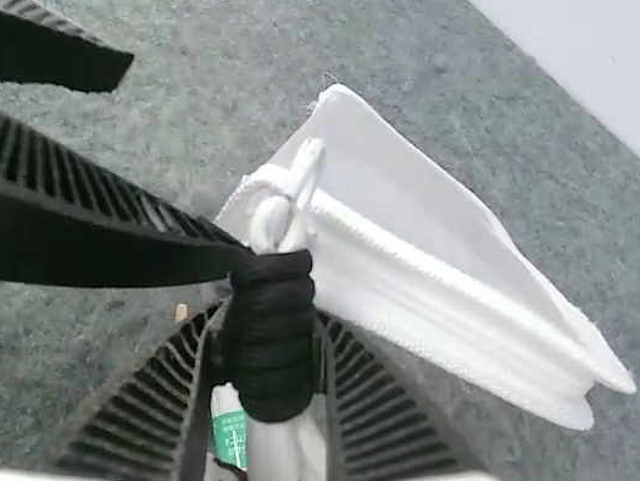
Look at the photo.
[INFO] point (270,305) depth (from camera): 12 centimeters
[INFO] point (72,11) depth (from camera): 34 centimeters
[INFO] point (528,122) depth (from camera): 41 centimeters
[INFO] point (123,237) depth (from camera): 10 centimeters
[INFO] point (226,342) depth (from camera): 12 centimeters
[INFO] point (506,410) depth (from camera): 28 centimeters
